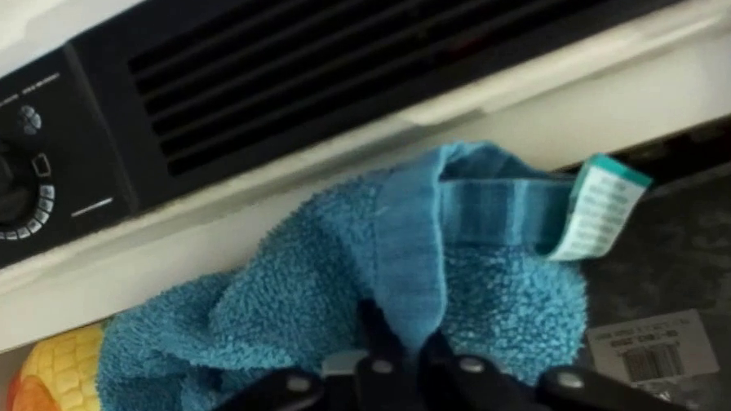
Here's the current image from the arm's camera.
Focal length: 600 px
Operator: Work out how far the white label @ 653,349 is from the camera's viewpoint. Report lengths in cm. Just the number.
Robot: 29.4
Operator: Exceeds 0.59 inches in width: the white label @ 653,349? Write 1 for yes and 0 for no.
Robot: 1
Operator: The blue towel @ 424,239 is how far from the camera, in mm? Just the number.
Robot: 147
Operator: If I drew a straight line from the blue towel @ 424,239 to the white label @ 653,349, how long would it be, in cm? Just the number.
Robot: 21.3
